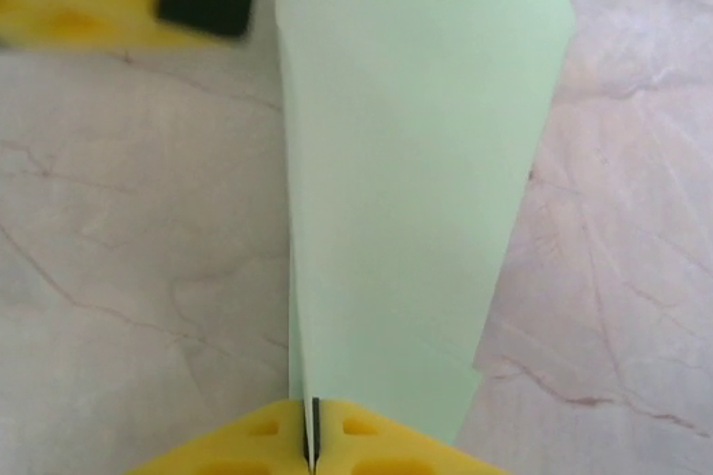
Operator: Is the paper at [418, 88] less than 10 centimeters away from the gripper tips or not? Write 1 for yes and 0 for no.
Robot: 1
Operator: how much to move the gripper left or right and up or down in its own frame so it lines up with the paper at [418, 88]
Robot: 2.5 centimeters right, 4.6 centimeters up
